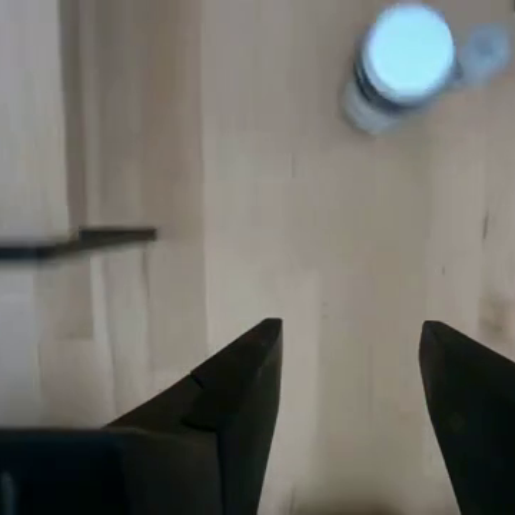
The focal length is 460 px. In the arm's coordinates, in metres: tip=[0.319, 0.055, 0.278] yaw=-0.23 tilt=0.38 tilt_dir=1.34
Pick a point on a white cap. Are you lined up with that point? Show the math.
White cap: at (408, 52)
Going straight down, the gripper lands at: (324, 296)
Gap right in the picture ≈ 0.045 m
Gap up in the picture ≈ 0.145 m
Picture right, in the arm's axes = (cos(yaw), sin(yaw)) = (cos(-0.23), sin(-0.23)) = (0.974, -0.228)
Picture up, in the arm's axes = (-sin(yaw), cos(yaw)) = (0.228, 0.974)
Move = gap right · picture right + gap up · picture up = 0.045 · (0.974, -0.228) + 0.145 · (0.228, 0.974) = (0.077, 0.131) m
Target = tip + move = (0.319, 0.055) + (0.077, 0.131) = (0.396, 0.186) m
Length of the move = √(0.077² + 0.131²) = 0.152 m
Lined up (within 0.02 m)? 0.152 ≥ 0.02, so no
